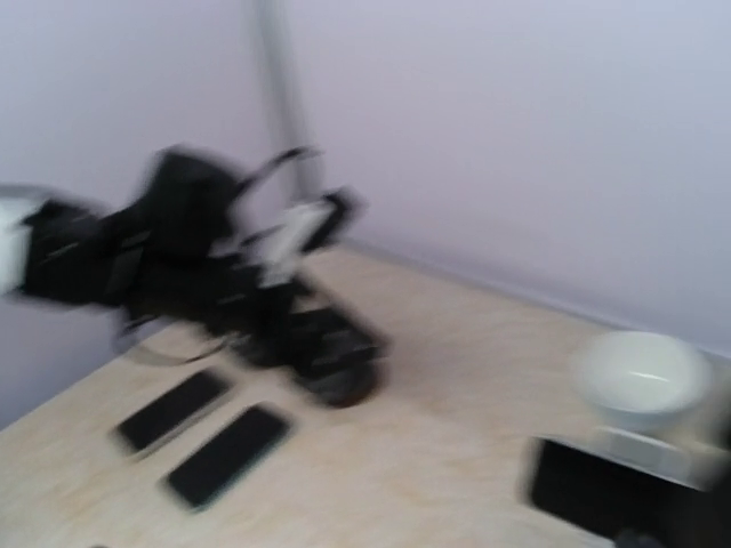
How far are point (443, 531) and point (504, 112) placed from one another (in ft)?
1.580

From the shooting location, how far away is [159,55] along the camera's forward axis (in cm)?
79.3

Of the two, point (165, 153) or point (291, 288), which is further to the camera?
point (291, 288)

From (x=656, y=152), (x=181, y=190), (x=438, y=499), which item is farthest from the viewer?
(x=656, y=152)

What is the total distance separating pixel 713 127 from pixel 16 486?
2.837 feet

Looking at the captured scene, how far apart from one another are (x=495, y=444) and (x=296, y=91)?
66.0 cm

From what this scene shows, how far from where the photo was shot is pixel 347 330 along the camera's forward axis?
456 millimetres

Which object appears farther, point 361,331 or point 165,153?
point 361,331

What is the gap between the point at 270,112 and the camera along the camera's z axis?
963 mm

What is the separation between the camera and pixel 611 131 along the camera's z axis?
23.60 inches

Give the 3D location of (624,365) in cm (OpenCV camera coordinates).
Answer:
(27.4, 9.5, 56.9)

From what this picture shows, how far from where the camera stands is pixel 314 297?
0.554 m

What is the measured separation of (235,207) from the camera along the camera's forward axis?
0.413 metres

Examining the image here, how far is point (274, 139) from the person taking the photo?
98.6 centimetres

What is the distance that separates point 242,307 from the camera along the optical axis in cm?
44.3

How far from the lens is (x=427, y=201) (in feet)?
2.807

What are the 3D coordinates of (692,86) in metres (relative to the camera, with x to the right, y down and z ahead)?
(0.328, -0.186, 0.512)

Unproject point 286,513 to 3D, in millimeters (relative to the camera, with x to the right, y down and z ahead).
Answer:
(-71, 230, 534)

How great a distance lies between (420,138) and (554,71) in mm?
235

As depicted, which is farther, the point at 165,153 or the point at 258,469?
the point at 258,469

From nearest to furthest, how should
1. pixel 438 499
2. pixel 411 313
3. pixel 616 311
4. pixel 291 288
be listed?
pixel 291 288 < pixel 438 499 < pixel 616 311 < pixel 411 313

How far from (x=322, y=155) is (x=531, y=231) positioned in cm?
40.2

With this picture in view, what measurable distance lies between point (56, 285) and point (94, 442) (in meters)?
0.367
